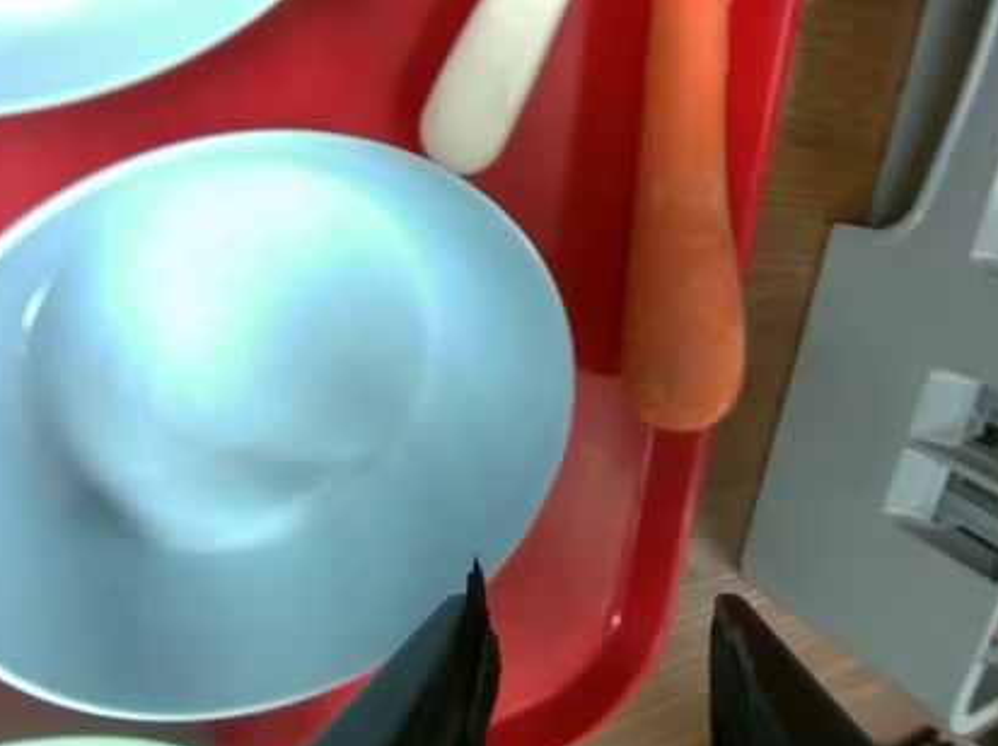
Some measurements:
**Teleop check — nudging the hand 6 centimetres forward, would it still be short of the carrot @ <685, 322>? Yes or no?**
yes

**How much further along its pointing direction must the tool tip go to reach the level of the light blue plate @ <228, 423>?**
Estimated 8.5 centimetres.

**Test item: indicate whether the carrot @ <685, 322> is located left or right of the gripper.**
The answer is right.

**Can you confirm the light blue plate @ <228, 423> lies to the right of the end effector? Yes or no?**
no

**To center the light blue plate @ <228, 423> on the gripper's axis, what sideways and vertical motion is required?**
Move the gripper 8.6 centimetres to the left and 2.1 centimetres down.

